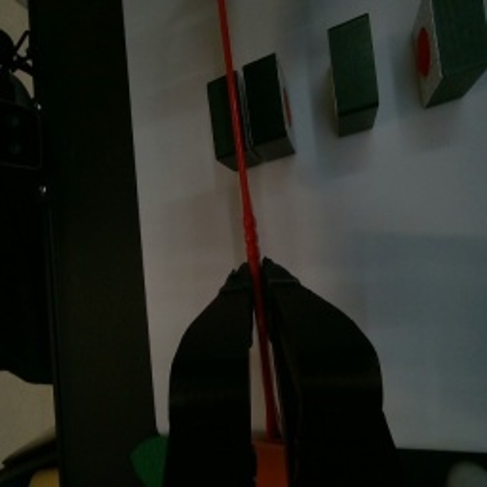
the larger block at x=350, y=42 observed depth: 0.153 m
the larger block at x=350, y=42 width, estimated: 0.020 m
